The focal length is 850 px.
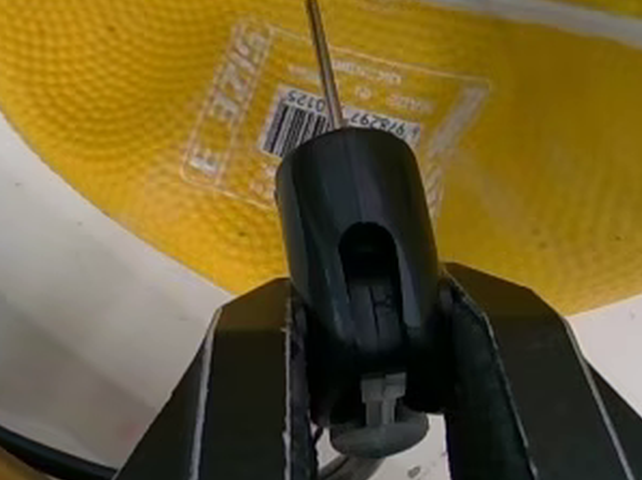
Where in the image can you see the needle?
(324,65)

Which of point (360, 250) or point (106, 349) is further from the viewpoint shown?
point (106, 349)

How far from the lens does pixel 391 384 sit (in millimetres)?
90

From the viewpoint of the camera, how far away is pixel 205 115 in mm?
152

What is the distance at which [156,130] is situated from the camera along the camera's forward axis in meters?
0.153

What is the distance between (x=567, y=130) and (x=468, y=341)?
0.059 meters

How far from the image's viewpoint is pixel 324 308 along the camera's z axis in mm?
90

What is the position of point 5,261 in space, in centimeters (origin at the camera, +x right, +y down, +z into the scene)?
(-9.0, 0.6, 23.6)

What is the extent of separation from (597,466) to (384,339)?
2.8 centimetres

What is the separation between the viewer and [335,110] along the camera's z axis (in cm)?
13.8

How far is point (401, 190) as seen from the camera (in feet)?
0.307

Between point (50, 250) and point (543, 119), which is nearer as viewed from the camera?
point (543, 119)

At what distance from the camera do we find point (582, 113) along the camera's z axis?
0.129 metres

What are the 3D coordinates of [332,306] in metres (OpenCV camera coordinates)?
(0.001, 0.007, 0.089)

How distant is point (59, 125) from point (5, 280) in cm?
9.7

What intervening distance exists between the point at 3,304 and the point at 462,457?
0.182 m

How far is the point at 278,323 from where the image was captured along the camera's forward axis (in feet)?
0.283

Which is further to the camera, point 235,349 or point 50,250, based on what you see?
point 50,250
